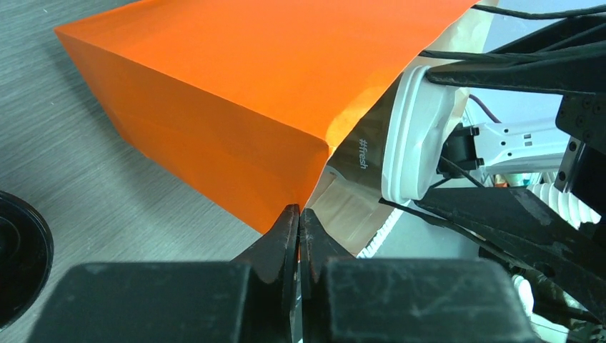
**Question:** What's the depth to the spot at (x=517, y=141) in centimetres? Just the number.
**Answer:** 43.5

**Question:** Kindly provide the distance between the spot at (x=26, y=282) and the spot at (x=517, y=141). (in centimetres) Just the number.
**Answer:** 55.3

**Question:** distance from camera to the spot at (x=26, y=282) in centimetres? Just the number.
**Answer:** 19.9

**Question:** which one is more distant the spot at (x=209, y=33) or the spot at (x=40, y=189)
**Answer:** spot at (x=40, y=189)

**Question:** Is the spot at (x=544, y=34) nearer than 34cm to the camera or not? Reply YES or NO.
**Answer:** YES

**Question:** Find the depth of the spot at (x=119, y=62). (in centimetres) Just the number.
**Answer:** 18.4

